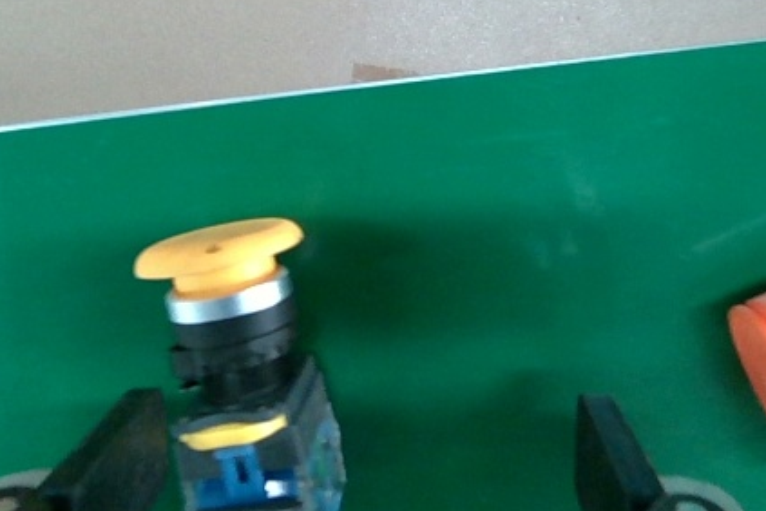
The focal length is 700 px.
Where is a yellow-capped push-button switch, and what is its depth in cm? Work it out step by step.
Location: (227, 258)
Edge pixels: (147, 279), (302, 240)
Span in the image = sqrt((302 - 147)^2 + (279 - 240)^2) = 160 px
Physical span: about 3.8 cm
Depth = focal length * physical span / span in the image = 700 * 3.8 / 160 = 16.6 cm
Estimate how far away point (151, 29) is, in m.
0.256
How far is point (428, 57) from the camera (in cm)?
25.0
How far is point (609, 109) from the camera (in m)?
0.178
